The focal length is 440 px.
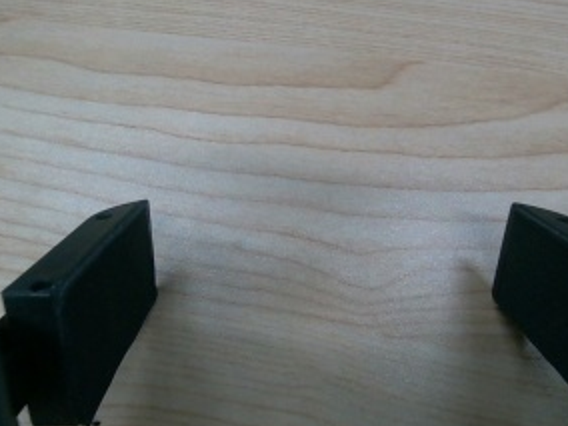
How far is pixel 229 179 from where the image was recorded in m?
0.119

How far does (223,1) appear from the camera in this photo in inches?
5.87

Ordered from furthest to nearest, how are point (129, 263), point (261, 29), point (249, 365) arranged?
point (261, 29)
point (249, 365)
point (129, 263)

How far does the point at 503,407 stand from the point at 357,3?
0.128 metres

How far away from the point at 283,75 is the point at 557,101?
8.3 cm

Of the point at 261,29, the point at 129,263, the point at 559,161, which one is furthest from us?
the point at 261,29

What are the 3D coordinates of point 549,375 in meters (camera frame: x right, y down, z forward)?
(0.060, 0.037, 0.098)

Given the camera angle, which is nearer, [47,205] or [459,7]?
[47,205]

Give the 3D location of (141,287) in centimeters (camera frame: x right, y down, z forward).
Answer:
(-2.8, 1.4, 8.4)

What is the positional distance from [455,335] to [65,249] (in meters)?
0.085

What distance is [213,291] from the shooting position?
106mm

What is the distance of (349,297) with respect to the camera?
106mm

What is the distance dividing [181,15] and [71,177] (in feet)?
0.222

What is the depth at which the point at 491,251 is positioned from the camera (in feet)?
0.362

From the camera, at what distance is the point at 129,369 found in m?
0.099

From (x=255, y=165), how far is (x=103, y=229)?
0.177ft

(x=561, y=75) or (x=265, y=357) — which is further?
(x=561, y=75)

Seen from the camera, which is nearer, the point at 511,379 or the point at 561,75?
the point at 511,379

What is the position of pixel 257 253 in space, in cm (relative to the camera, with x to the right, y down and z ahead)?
(-0.7, 1.0, 11.0)

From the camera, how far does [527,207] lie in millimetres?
87

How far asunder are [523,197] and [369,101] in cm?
5.0

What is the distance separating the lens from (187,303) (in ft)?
0.345

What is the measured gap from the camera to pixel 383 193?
0.384ft
